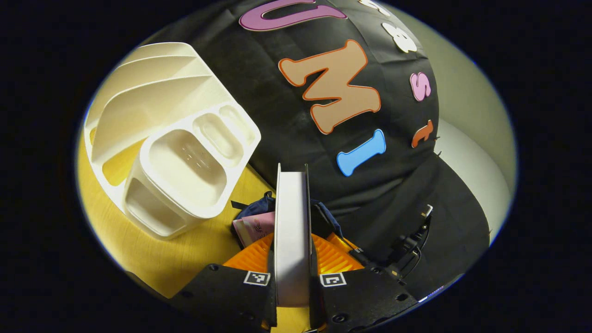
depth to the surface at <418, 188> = 26.2 inches
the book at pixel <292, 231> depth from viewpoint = 4.8 inches
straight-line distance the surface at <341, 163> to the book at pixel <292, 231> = 22.5 inches
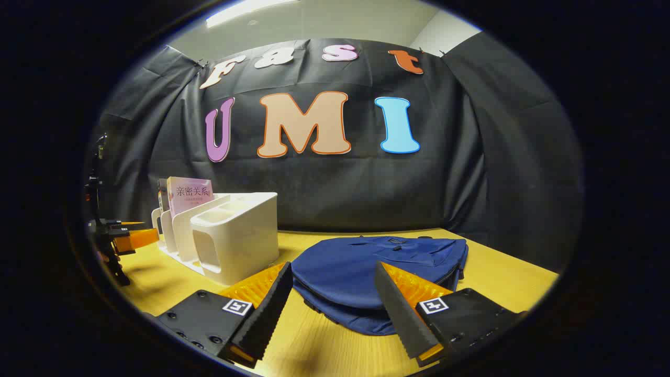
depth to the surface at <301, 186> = 25.7 inches
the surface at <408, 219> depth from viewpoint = 25.3 inches
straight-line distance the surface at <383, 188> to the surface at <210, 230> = 22.8 inches
